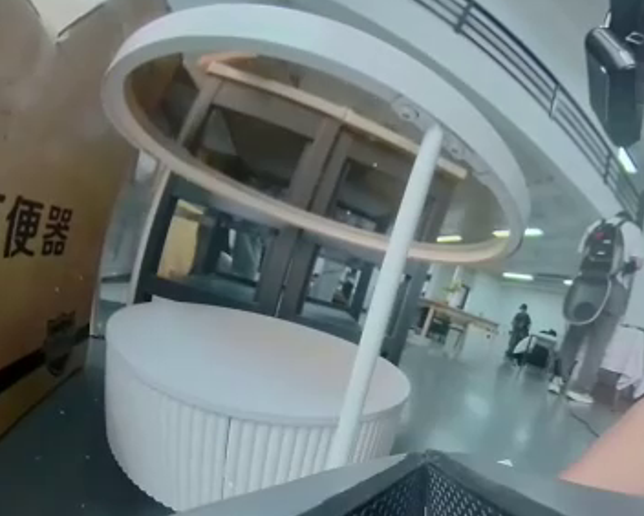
The depth of the surface at (242, 317) minus the depth of the surface at (251, 392) comes out to 12.6 inches.
The straight-line distance between the surface at (575, 412) and the surface at (401, 116) is 73.2 inches.
The distance from the camera to the surface at (225, 182) is 25.2 inches.
The range from the camera to the surface at (535, 129) is 90.5 inches.
